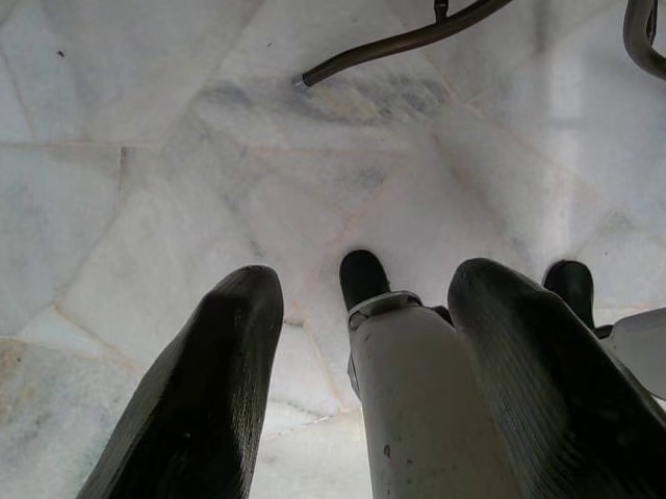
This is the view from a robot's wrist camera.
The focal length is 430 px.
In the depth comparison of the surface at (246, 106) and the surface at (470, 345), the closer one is the surface at (470, 345).
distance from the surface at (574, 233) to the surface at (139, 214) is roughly 26.8in
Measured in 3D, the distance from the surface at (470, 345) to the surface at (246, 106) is 25.3in.
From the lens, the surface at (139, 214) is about 26.5in away.
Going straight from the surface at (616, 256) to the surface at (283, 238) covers 20.1in.
